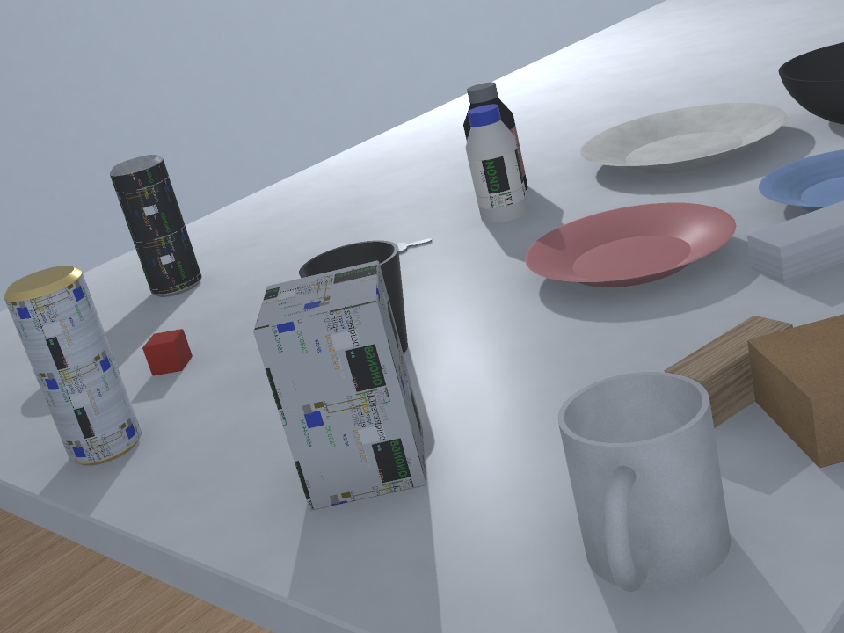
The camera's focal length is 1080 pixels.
estimated 3D distance, the plate @ (683,137) to the bottle @ (495,167) - 25.4 cm.
depth at the bottle @ (495,167) - 103.2 cm.
the mug @ (648,476) distance to camera - 47.4 cm.
the can @ (156,225) distance from viewpoint - 105.1 cm.
